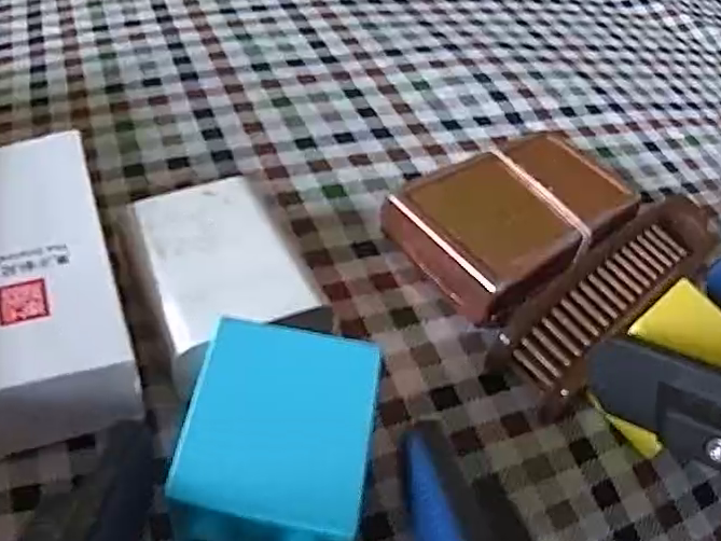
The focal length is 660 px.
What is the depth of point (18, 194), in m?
0.149
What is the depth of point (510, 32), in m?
0.275
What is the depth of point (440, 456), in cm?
10.2
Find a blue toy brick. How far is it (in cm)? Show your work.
Position in the image: (266, 480)
Edges: (178, 442), (365, 471)
Size in pixels = √((365 - 178)² + (471 - 442)²) = 189 px
True size ≈ 3.0 cm
Distance = focal length × true size / size in pixels = 660 × 3.0 / 189 = 10.5 cm
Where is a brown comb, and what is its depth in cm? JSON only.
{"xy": [667, 241], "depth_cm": 17.2}
